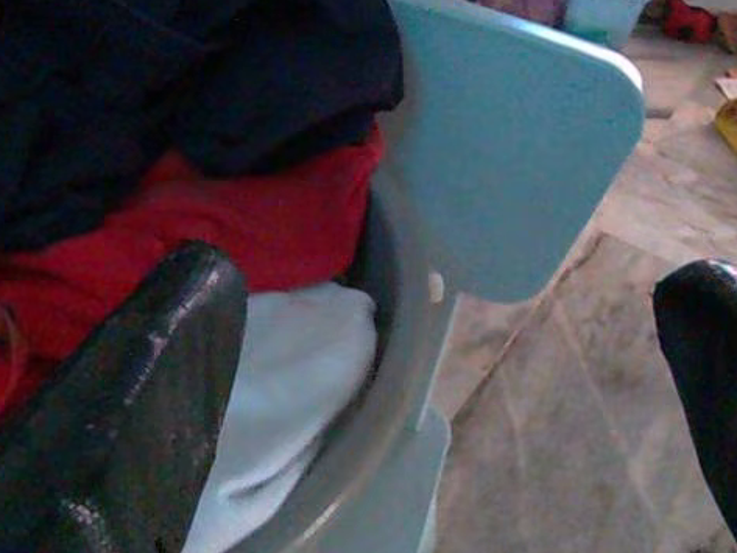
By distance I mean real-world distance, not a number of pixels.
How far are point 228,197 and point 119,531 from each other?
0.789 ft

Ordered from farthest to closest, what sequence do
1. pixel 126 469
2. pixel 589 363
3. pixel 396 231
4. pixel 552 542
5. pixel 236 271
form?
pixel 589 363 → pixel 552 542 → pixel 396 231 → pixel 236 271 → pixel 126 469

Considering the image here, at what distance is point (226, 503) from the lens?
178 millimetres

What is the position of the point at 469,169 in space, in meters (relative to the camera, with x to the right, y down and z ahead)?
(0.063, -0.067, 0.391)

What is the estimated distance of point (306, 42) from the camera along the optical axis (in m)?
0.300

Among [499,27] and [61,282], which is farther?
[499,27]

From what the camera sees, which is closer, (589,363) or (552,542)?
(552,542)

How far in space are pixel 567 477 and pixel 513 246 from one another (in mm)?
591

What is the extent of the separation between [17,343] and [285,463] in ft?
0.320

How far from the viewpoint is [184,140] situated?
0.294 m

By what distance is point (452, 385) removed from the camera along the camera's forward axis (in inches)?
37.75

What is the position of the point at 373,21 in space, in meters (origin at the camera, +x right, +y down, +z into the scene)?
(0.002, -0.127, 0.309)

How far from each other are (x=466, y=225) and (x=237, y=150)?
180 millimetres

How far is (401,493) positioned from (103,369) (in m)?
0.488

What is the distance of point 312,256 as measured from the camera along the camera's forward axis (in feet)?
0.992

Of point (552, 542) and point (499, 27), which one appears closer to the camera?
point (499, 27)

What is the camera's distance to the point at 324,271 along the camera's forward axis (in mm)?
306

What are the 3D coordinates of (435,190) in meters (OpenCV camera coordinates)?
(0.044, -0.056, 0.409)

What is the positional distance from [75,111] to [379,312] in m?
0.150

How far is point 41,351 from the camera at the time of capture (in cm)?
21.9

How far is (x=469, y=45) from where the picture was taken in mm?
350

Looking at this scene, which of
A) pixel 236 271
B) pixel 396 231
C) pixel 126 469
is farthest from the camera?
pixel 396 231

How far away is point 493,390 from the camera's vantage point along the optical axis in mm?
961
